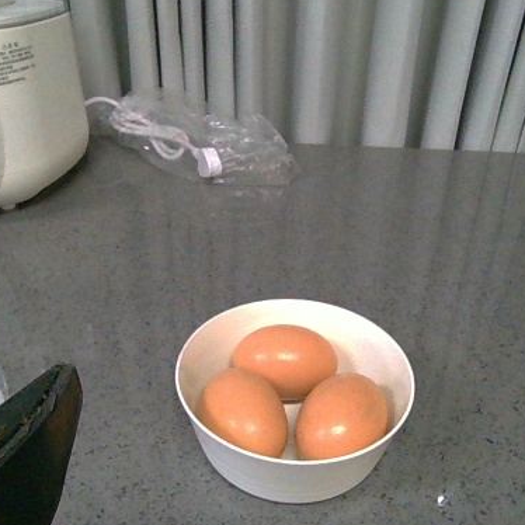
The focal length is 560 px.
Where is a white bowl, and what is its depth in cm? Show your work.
Pixel: (368, 351)
Edge pixels: (195, 331), (380, 455)
Size in pixels = √((380 − 195)² + (455 − 331)²) = 223 px
Physical size ≈ 11.5 cm
Depth = focal length × physical size / size in pixels = 560 × 11.5 / 223 = 28.9 cm
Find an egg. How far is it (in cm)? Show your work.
Pixel: (343, 416)
Edge pixels: (296, 423), (388, 405)
Size in pixels = √((388 − 296)² + (423 − 405)²) = 94 px
Physical size ≈ 4.6 cm
Depth = focal length × physical size / size in pixels = 560 × 4.6 / 94 = 27.4 cm
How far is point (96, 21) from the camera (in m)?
0.657
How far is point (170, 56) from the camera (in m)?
0.680
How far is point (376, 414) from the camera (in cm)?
26.0
